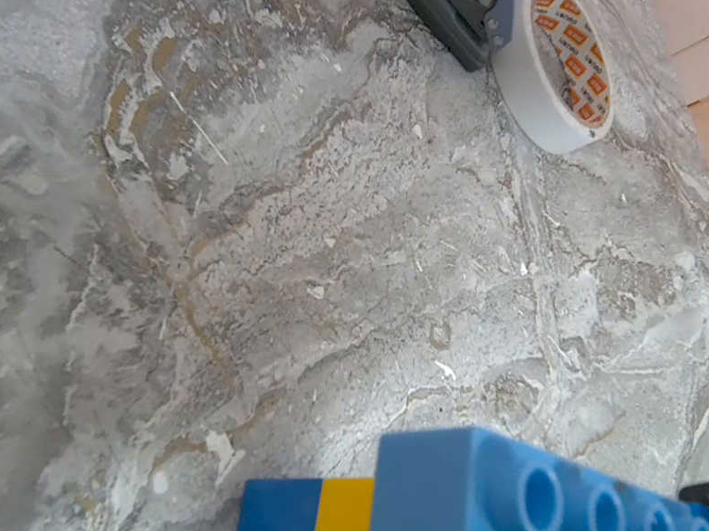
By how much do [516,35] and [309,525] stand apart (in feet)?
0.807

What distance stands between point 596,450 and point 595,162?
0.165m

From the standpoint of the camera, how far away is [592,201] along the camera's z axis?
1.169 ft

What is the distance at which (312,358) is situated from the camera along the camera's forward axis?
20.3 centimetres

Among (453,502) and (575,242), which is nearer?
(453,502)

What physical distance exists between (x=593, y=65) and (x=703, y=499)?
0.288 meters

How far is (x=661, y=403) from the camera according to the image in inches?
14.13

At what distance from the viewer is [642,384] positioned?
0.350 metres

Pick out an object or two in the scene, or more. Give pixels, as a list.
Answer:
- tape roll [561,67]

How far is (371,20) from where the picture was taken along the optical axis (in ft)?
0.850

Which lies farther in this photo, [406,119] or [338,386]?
[406,119]

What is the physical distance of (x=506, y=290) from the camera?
0.280m

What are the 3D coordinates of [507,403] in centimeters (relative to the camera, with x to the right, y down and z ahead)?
(6.8, 5.7, 26.2)

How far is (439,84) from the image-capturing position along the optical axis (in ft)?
0.919

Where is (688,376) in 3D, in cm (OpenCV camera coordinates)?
(22.4, 7.0, 39.2)

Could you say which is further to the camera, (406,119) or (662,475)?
(662,475)

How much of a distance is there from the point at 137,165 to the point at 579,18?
28.3cm

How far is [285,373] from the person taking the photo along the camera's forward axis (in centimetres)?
19.5
